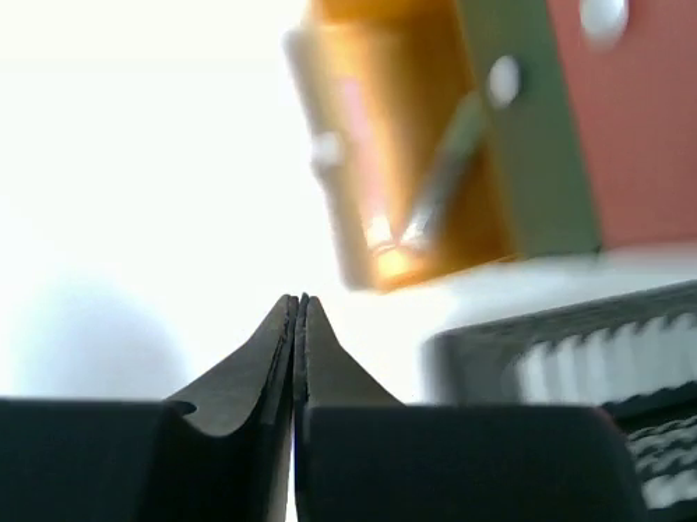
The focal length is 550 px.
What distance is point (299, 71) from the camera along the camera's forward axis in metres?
0.37

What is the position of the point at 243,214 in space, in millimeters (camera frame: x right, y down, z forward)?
(-69, -31, 356)

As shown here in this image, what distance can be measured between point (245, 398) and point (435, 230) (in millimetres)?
313

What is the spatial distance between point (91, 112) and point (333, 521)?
0.37 meters

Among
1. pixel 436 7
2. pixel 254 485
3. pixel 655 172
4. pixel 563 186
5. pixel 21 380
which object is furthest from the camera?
pixel 436 7

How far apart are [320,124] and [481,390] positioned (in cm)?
19.9

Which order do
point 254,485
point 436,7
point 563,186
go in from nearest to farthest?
1. point 254,485
2. point 563,186
3. point 436,7

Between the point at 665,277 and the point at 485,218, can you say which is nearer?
the point at 485,218

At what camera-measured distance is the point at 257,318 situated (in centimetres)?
35.5

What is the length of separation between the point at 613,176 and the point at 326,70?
0.19 metres

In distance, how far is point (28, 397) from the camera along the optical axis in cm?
32.5

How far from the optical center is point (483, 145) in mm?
370

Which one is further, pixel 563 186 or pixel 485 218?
pixel 485 218

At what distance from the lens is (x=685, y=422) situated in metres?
0.41

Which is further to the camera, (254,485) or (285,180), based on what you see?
(285,180)

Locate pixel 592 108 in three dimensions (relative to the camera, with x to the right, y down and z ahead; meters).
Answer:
(0.098, -0.061, 0.222)

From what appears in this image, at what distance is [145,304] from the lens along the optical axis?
0.34 meters

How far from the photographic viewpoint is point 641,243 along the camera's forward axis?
0.21m

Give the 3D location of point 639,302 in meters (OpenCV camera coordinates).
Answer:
(0.204, 0.029, 0.393)

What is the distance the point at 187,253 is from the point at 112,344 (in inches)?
2.88

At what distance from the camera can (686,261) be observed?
417 mm

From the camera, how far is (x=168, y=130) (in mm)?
348

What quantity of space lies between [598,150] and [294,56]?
22.0 centimetres
